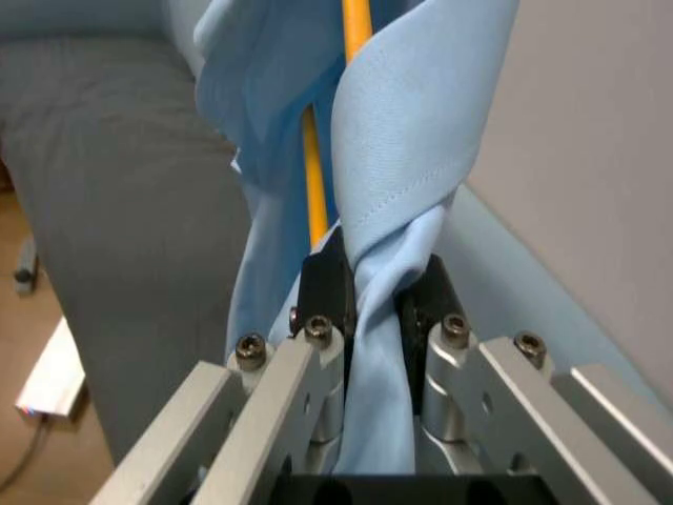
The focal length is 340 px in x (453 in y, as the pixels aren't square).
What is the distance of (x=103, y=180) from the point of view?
89.7cm

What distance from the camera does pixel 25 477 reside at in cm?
79.9

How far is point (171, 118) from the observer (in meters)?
1.12

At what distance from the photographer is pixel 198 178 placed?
1.01 m

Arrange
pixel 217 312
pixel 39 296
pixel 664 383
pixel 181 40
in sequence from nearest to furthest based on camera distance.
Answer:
pixel 664 383 → pixel 217 312 → pixel 39 296 → pixel 181 40

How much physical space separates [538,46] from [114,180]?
3.328 feet

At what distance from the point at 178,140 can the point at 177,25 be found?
20.49 inches

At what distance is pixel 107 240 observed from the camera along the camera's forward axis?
81.3 centimetres

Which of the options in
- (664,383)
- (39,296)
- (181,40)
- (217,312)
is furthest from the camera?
(181,40)

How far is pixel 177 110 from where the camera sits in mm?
1153

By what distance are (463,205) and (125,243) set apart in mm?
791

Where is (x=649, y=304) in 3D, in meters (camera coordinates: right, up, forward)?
(0.538, -0.067, 0.572)

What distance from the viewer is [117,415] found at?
25.12 inches

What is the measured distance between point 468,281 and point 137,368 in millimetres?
688

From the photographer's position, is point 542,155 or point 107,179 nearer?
point 542,155

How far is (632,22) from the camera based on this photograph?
50.4 cm

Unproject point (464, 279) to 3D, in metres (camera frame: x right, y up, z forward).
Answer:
(0.269, -0.041, 0.698)

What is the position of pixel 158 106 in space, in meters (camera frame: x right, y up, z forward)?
(-0.588, 0.365, 1.132)

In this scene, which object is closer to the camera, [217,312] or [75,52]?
[217,312]

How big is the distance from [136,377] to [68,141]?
0.59 metres

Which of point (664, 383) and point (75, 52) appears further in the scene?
point (75, 52)

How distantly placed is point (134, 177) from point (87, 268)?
255 mm

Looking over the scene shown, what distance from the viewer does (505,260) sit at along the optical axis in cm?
67.1
